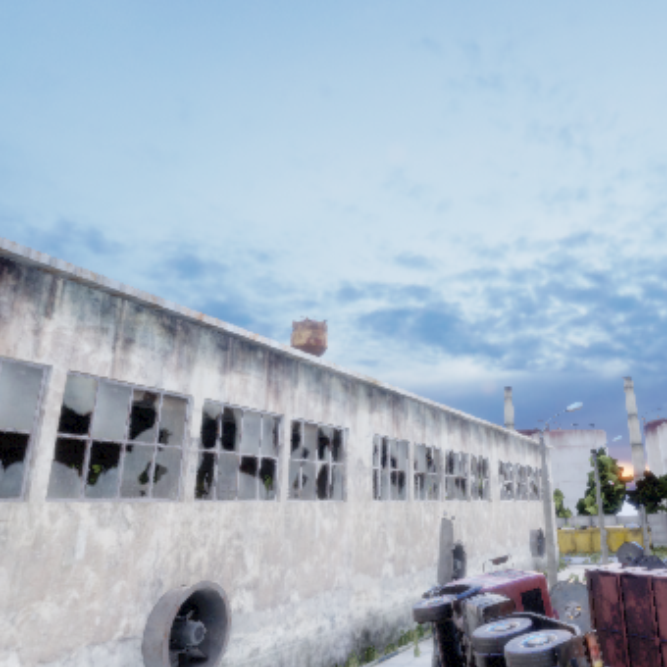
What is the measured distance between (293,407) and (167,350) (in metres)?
5.65

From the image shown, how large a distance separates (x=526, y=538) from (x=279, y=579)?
3014 centimetres

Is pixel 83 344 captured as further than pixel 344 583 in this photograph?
No

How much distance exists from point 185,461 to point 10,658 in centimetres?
532

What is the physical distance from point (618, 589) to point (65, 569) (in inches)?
539

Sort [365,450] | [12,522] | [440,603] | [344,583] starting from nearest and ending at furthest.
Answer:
[12,522], [440,603], [344,583], [365,450]

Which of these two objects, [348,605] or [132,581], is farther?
[348,605]

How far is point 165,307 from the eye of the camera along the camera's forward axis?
16511mm

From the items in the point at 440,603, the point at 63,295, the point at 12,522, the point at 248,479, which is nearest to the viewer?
the point at 12,522

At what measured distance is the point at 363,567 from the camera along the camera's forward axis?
954 inches

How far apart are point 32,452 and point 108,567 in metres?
3.09

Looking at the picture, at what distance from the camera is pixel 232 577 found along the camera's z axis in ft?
59.7

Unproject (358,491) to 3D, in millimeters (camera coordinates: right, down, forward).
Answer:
(1199, 5928, 24486)

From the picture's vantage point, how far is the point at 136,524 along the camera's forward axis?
15.7 meters

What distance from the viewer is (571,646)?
10668 mm

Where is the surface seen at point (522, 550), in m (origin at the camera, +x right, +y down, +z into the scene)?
(13.53, 15.11, 43.28)

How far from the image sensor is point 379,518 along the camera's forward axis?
2572 centimetres

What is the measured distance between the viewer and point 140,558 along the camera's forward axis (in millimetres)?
15696

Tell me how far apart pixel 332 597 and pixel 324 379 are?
7290mm

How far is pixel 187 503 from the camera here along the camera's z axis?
17.1 metres

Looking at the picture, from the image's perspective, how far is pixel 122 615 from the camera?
1516 centimetres

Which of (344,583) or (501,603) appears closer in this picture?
(501,603)

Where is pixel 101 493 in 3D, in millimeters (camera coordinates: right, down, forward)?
(-12011, 8538, 37924)
